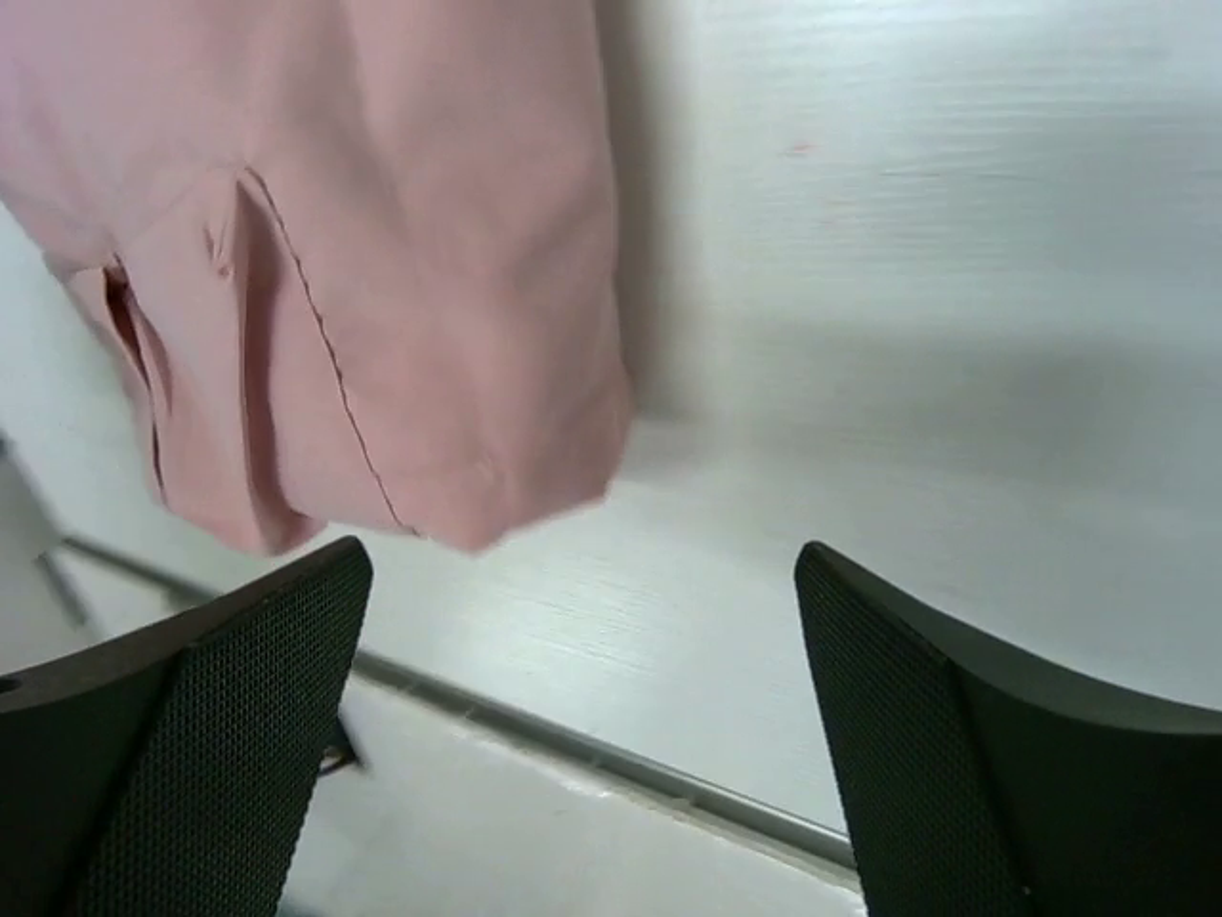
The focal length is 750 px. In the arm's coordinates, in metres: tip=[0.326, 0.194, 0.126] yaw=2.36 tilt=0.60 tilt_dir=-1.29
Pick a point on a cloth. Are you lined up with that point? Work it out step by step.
Cloth: pixel (384, 285)
Going straight down, the gripper lands at: (783, 341)
Gap right in the picture ≈ -0.084 m
Gap up in the picture ≈ 0.026 m
Picture right, in the arm's axes = (cos(yaw), sin(yaw)) = (cos(2.36), sin(2.36)) = (-0.710, 0.704)
Picture up, in the arm's axes = (-sin(yaw), cos(yaw)) = (-0.704, -0.710)
Move = gap right * picture right + gap up * picture up = -0.084 * (-0.710, 0.704) + 0.026 * (-0.704, -0.710) = (0.041, -0.078) m
Goal = tip + move = (0.326, 0.194) + (0.041, -0.078) = (0.367, 0.116) m
Length of the move = sqrt(0.041^2 + (-0.078)^2) = 0.088 m
Lined up (within 0.02 m)? 0.088 >= 0.02, so no
